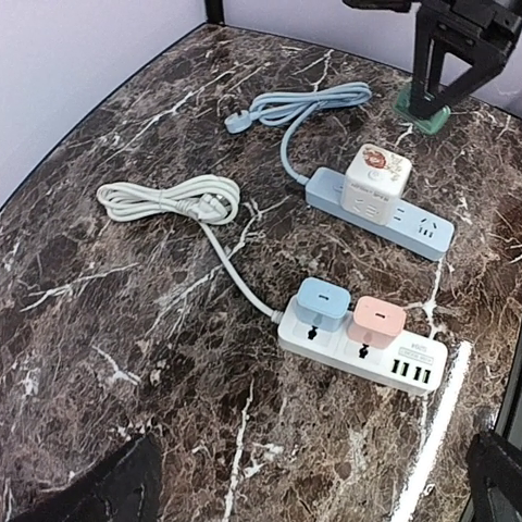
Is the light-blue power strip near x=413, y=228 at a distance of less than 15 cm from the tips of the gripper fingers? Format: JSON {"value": false}
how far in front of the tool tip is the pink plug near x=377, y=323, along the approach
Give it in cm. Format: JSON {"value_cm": 18.9}
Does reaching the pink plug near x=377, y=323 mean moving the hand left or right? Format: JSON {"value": "right"}
